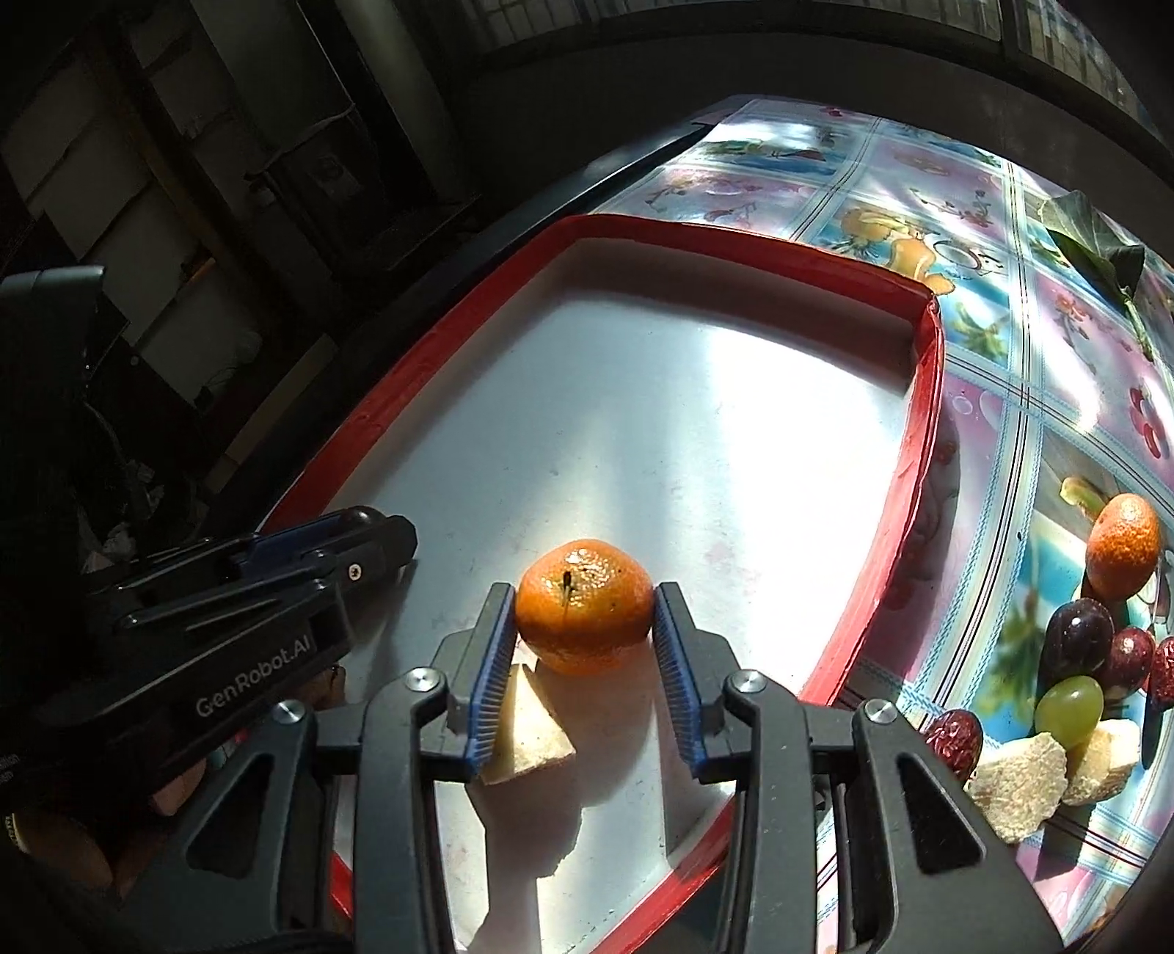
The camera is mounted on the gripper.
Q1. What's the actual width across the small orange located at (585, 597)?
A1. Roughly 3.2 cm.

Q2. What is the depth value of the small orange located at (585, 597)?
A2. Roughly 9.4 cm.

